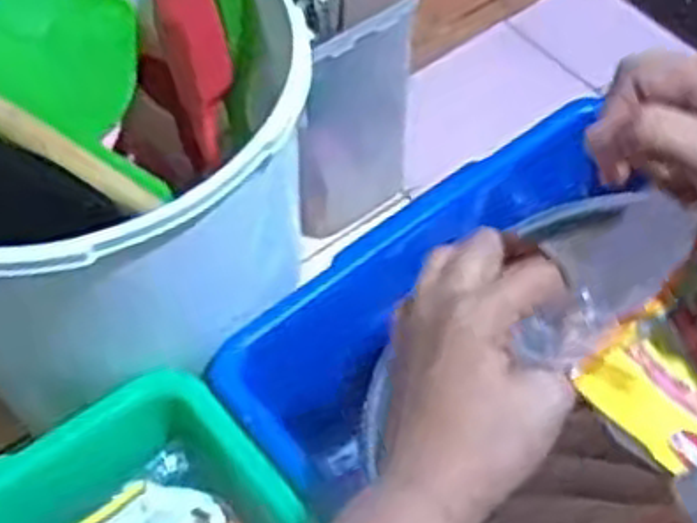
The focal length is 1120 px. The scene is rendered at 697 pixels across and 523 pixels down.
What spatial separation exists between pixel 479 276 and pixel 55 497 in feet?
0.813

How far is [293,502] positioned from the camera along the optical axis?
537 mm

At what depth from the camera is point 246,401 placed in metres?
0.578

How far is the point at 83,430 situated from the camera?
56.2cm

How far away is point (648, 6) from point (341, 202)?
356 mm

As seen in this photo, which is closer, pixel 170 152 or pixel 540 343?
pixel 540 343

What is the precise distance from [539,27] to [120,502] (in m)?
0.591

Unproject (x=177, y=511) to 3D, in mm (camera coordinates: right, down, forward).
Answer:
(-86, 126, 568)

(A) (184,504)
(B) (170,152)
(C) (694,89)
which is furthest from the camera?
(B) (170,152)

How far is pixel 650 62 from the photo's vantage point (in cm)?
43.2

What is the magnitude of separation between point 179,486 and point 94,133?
0.228 m

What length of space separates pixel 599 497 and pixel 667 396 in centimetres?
9.9

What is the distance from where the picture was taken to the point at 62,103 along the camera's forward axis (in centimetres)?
67.0

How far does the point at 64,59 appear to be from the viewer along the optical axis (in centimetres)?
66.3

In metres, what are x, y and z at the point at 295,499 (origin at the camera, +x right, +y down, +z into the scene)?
(-0.025, 0.114, 0.539)

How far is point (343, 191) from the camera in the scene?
0.796 meters

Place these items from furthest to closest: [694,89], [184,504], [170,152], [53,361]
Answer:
1. [170,152]
2. [53,361]
3. [184,504]
4. [694,89]

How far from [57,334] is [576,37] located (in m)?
0.544

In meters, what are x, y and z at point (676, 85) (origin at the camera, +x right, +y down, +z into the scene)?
(0.126, -0.067, 0.426)

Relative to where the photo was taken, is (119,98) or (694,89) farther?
(119,98)

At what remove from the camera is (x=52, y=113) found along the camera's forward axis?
66.9 centimetres

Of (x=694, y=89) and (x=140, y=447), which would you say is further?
(x=140, y=447)

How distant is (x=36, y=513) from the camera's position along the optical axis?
1.834 ft
